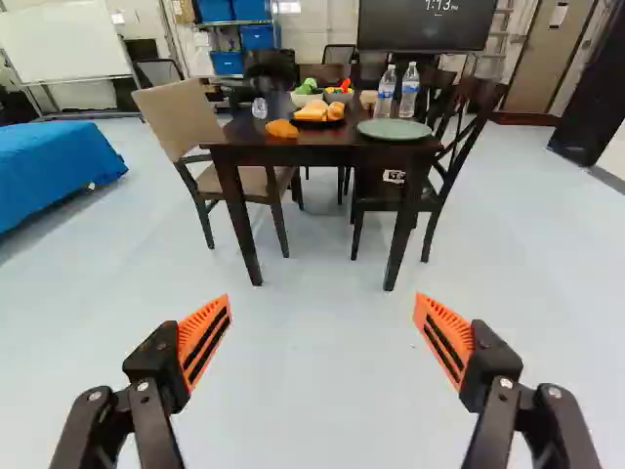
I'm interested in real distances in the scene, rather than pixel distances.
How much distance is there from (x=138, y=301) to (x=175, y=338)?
139.3 cm

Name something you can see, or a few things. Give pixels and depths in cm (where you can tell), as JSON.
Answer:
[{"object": "dark chair", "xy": [459, 147]}, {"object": "dark table", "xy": [333, 154], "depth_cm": 76.1}, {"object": "beige chair", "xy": [183, 115], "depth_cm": 109.9}, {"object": "empty green plate", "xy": [395, 129], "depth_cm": 82.8}]

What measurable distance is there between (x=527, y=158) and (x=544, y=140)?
3.277ft

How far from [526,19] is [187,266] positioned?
18.608ft

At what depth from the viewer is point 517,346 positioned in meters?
0.969

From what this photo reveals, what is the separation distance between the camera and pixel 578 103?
2452mm

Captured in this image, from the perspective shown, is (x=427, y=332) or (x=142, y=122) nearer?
(x=427, y=332)

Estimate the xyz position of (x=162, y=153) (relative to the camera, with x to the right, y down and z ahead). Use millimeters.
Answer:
(-1893, -1078, 2782)

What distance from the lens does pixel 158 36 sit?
11.643 ft

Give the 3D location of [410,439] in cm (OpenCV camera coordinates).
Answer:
(29.7, 64.2, 75.3)

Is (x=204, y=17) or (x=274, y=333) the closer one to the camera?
(x=274, y=333)

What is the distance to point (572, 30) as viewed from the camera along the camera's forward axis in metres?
3.268

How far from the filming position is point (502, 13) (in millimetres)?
3346

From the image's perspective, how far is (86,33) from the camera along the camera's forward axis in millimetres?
3272

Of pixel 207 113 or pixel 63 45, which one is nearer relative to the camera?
pixel 207 113

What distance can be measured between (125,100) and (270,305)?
17.174 ft

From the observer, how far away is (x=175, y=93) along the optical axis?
1.047 meters

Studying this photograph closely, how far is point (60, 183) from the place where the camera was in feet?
5.598
